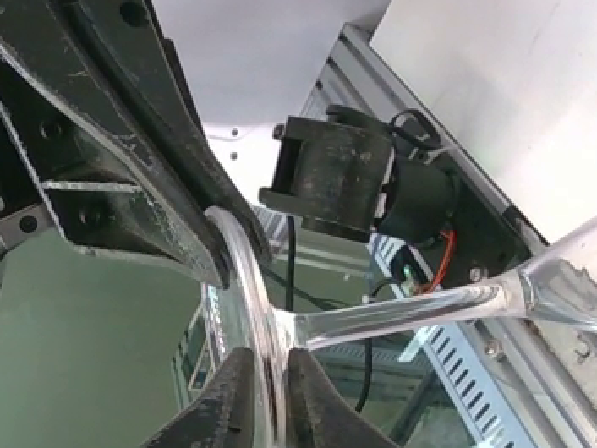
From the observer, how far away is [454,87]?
0.570 meters

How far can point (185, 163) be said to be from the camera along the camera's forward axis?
17.5cm

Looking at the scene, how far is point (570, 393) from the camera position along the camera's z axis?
1.307 feet

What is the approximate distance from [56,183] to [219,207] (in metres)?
0.064

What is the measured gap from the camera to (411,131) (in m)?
0.592

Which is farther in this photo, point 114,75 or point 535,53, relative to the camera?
point 535,53

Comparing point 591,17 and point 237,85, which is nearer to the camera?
point 591,17

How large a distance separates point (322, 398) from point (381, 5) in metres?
0.722

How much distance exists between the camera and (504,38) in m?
0.529

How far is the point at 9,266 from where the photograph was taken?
821 mm

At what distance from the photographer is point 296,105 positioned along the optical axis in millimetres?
818

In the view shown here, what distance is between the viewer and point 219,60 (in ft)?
2.492

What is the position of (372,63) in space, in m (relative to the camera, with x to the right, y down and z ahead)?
(0.075, -0.162, 0.692)

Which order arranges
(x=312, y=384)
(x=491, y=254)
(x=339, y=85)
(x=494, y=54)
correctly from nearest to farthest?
1. (x=312, y=384)
2. (x=491, y=254)
3. (x=494, y=54)
4. (x=339, y=85)

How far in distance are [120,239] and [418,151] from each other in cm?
40.3

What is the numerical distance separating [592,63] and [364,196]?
172mm

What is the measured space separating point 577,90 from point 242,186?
1.571 feet

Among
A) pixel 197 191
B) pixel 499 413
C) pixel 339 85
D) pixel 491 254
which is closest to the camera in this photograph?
pixel 197 191

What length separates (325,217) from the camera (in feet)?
1.513

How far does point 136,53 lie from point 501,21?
0.420 metres

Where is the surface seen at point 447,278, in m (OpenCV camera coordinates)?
(0.114, 0.042, 0.511)

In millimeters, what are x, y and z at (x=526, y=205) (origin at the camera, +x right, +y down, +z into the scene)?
(159, -12, 468)

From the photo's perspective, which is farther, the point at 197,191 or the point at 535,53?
the point at 535,53
